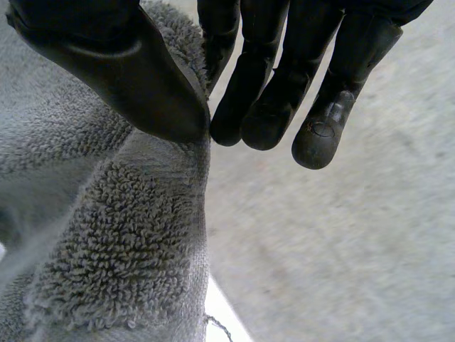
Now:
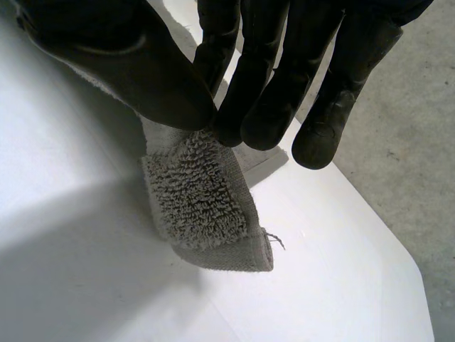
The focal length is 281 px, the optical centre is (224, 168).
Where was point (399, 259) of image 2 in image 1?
out of view
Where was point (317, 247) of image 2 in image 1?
out of view
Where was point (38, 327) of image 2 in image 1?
out of view
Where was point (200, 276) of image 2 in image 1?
out of view
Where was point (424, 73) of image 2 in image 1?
[290, 227]
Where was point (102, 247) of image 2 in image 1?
out of view
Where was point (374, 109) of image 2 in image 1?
[254, 250]
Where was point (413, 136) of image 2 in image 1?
[284, 278]
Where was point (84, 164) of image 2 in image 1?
out of view
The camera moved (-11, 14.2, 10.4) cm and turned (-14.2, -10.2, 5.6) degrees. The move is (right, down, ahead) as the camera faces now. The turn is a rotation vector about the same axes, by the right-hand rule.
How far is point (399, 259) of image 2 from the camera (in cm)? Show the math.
Match in image 1: out of view, so can't triangulate
Depth ≈ 56.2 cm
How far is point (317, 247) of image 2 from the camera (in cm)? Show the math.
Match in image 1: out of view, so can't triangulate
Depth ≈ 36.2 cm
